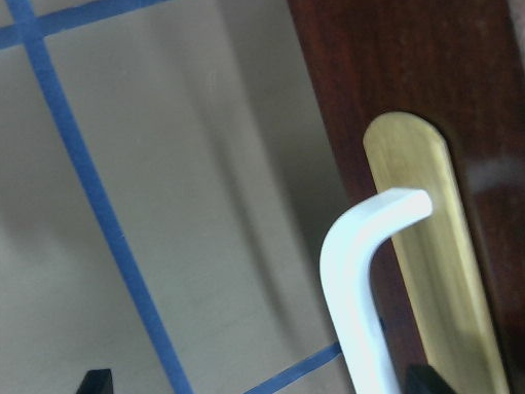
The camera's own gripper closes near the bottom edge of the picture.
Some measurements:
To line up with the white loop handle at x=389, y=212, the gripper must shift right.
